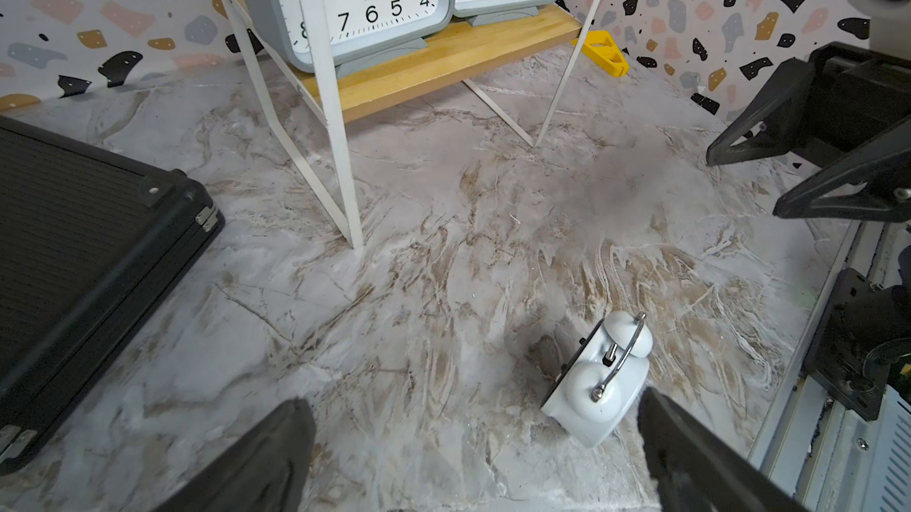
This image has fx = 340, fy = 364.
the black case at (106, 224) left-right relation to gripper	Left
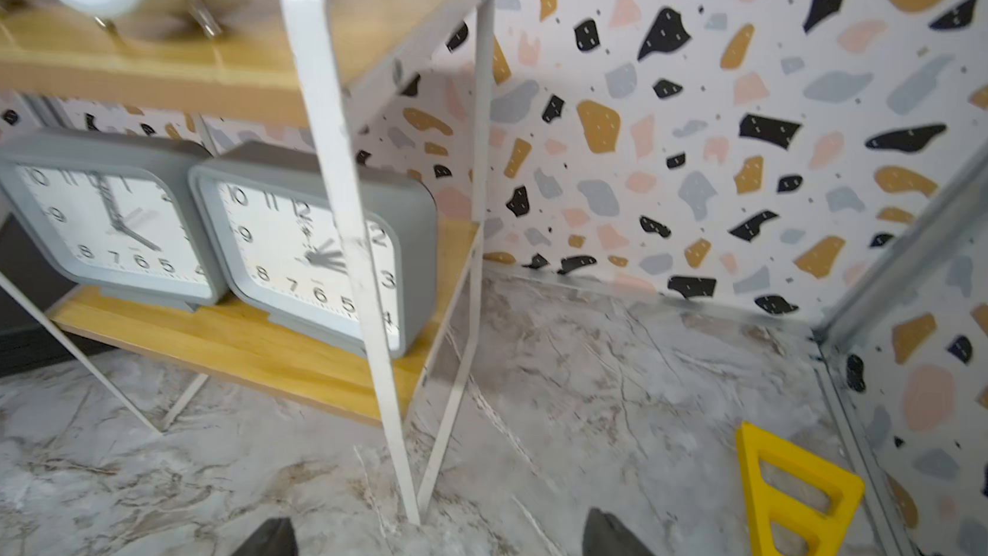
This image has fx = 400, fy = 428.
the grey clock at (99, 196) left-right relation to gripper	Left
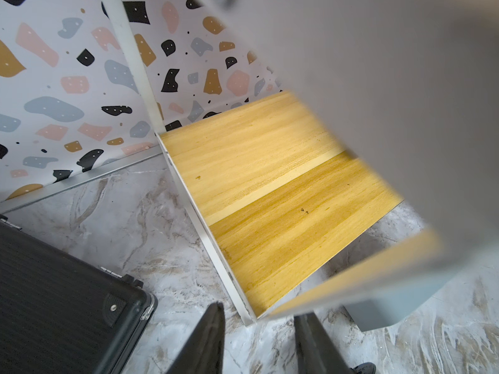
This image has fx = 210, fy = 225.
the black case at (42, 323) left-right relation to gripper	Left
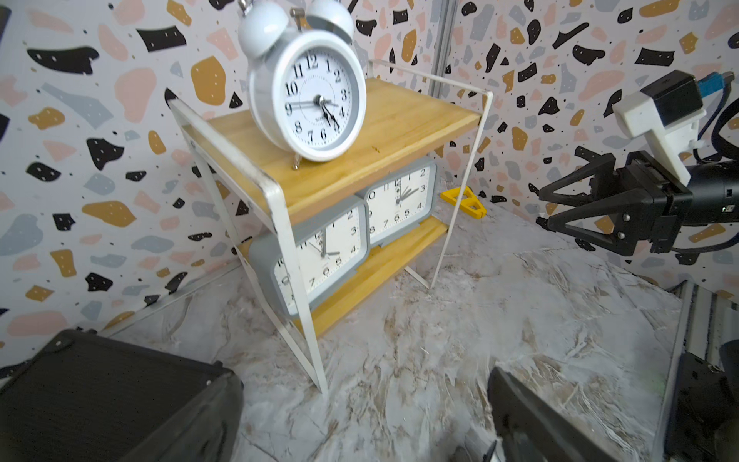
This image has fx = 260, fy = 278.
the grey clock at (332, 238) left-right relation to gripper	Left
